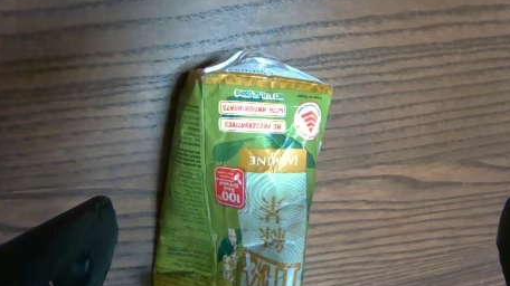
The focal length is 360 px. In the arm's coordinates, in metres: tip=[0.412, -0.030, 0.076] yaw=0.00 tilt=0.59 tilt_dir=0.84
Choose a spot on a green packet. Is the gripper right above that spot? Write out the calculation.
Green packet: pixel (253, 110)
Where the gripper would land: (254, 180)
Error right in the image ≈ 0.000 m
Error up in the image ≈ 0.026 m
Image right, in the arm's axes = (cos(yaw), sin(yaw)) = (cos(0.00), sin(0.00)) = (1.000, 0.000)
Image up, in the arm's axes = (-sin(yaw), cos(yaw)) = (0.000, 1.000)
Move = error right * image right + error up * image up = 0.000 * (1.000, 0.000) + 0.026 * (0.000, 1.000) = (0.000, 0.026) m
New position = tip + move = (0.412, -0.030) + (0.000, 0.026) = (0.412, -0.004) m
Distance to move = sqrt(0.000^2 + 0.026^2) = 0.026 m
Lined up (within 0.02 m)? 0.026 >= 0.02, so no
